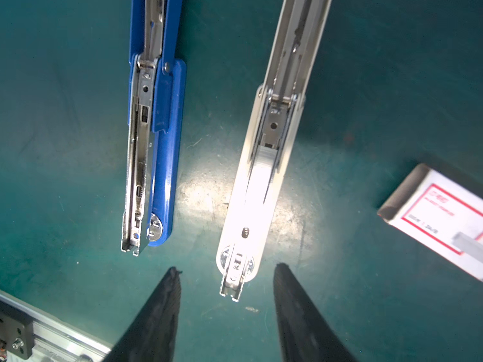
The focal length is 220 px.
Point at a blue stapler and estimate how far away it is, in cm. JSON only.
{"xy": [158, 72], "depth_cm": 13.7}
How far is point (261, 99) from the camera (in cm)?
12.8
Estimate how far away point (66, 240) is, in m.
0.236
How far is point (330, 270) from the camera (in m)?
0.170
